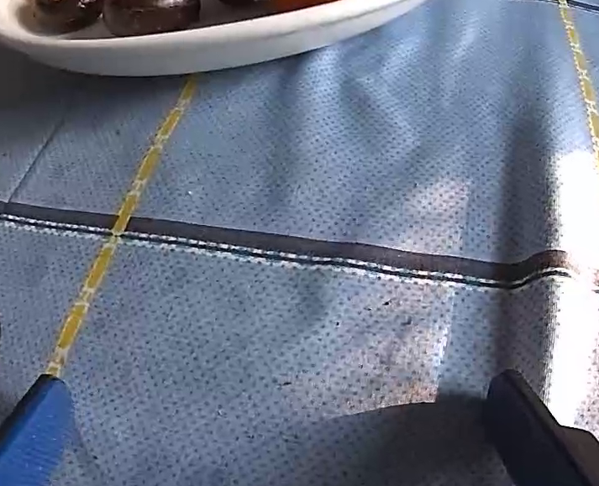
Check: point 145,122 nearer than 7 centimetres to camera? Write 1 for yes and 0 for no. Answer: 0
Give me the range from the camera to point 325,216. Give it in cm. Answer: ~15.2 centimetres
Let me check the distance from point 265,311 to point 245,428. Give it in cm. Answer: ~3.2 centimetres
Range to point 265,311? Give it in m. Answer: ~0.136 metres
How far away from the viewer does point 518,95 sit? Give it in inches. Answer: ~6.9 inches
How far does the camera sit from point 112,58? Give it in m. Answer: ~0.159 metres
